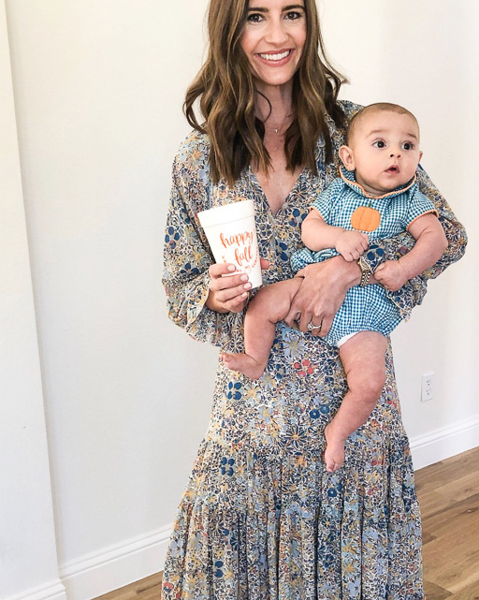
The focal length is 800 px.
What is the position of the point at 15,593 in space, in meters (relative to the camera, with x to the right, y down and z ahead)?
(-0.57, 0.75, 2.00)

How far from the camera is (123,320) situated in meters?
2.15

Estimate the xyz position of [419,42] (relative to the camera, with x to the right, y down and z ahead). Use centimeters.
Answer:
(59, -84, 266)

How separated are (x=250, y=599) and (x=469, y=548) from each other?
4.16ft

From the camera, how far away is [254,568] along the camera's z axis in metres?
1.38

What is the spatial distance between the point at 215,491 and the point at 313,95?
2.27 feet

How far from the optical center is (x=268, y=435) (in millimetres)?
1360

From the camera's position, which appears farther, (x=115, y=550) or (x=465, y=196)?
(x=465, y=196)

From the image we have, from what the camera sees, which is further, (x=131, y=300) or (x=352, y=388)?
(x=131, y=300)

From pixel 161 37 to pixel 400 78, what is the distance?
91 cm

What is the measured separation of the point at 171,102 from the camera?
2.13 meters

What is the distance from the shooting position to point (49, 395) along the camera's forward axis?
2.05 meters

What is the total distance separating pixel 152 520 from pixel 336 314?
4.03 feet

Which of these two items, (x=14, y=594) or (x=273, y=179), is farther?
(x=14, y=594)

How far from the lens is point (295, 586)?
138 centimetres

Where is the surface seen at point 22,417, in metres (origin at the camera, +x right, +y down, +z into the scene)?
(-0.53, 0.29, 1.95)

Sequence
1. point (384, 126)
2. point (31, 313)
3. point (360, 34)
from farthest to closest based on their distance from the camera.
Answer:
point (360, 34)
point (31, 313)
point (384, 126)

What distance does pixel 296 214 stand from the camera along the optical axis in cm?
135

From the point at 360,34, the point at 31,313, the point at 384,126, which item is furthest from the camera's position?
the point at 360,34

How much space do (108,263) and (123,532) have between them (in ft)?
2.51

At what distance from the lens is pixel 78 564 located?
7.09 feet

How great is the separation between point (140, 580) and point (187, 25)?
1.53 m

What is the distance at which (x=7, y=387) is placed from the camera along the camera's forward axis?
1916 mm
